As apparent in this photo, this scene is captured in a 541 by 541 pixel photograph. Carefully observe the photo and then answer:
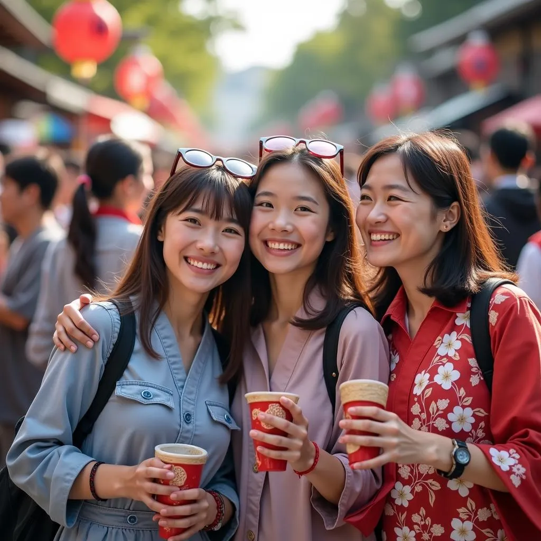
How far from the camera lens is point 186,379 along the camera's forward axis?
282cm

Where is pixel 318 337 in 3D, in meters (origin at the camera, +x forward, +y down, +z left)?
(2.88, 0.28, -0.20)

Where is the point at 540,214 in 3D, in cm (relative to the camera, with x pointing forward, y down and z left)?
(537, -43, -208)

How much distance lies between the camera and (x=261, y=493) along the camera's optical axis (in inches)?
110

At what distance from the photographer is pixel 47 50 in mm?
17844

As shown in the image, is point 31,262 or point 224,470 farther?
point 31,262

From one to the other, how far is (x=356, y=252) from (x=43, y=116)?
1444cm

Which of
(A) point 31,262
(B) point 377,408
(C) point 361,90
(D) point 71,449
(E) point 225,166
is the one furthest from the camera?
(C) point 361,90

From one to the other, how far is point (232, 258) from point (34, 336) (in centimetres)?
228

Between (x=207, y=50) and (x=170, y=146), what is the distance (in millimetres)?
5347

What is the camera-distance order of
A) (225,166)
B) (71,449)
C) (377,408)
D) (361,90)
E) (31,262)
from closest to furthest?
(377,408)
(71,449)
(225,166)
(31,262)
(361,90)

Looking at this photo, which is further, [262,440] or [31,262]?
[31,262]

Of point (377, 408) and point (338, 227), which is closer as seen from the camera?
point (377, 408)

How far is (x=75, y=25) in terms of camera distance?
9945 millimetres

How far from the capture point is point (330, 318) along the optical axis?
9.36ft

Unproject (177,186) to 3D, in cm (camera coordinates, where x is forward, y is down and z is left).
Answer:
(294, -35, 39)

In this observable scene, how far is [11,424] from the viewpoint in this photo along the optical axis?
4.93 m

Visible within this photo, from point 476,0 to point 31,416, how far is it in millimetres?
39633

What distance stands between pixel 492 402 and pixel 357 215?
3.10 ft

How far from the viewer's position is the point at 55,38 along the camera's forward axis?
1033cm

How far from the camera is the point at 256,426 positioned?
2.33 m

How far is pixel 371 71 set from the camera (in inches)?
1869

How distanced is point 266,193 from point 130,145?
1949 mm
